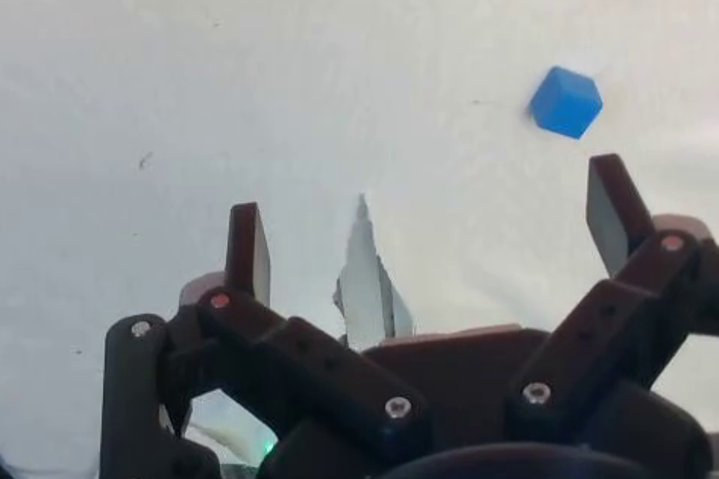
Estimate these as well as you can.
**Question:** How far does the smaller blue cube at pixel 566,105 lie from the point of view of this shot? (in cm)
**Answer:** 56.5 centimeters

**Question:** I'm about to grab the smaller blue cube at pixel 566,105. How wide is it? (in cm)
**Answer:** 4.0 centimeters

